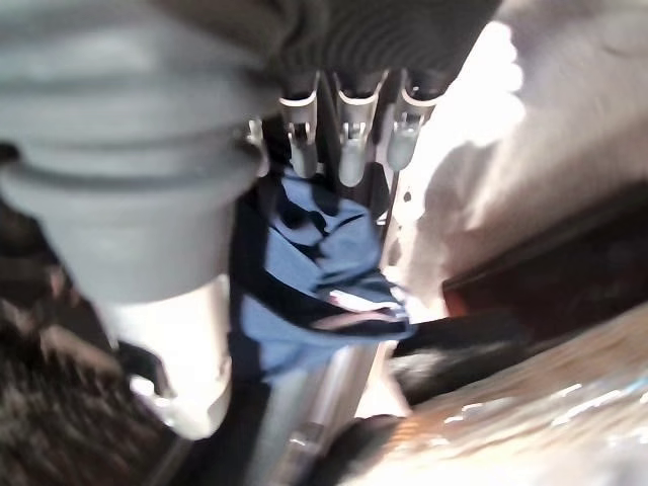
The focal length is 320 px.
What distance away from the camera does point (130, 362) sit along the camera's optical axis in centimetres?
7.3

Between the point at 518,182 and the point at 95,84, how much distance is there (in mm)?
511

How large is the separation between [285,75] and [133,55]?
2.9cm

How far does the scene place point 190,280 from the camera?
0.063m

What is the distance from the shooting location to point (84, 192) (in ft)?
0.151

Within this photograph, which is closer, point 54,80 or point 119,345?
point 54,80

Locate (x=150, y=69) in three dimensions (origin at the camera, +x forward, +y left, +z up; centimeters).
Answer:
(3.9, 1.9, 2.3)

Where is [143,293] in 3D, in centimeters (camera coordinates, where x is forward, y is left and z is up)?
(6.1, 3.1, -0.7)

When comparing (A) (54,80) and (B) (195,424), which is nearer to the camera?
(A) (54,80)

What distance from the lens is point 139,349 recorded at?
0.070 m

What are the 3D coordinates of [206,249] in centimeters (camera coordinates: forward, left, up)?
(6.1, 2.0, 0.2)

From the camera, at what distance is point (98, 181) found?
0.047m

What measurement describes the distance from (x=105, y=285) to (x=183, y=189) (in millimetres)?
25

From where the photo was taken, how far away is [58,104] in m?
0.039

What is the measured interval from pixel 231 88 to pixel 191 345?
0.053 m

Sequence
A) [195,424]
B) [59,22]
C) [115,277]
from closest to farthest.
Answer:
[59,22]
[115,277]
[195,424]

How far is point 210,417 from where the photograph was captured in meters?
0.087

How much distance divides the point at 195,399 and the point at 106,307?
0.111ft

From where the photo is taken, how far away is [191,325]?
69 millimetres

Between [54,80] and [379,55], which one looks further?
[379,55]

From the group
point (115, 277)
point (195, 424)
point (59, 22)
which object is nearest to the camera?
point (59, 22)

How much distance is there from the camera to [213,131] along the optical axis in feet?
0.160
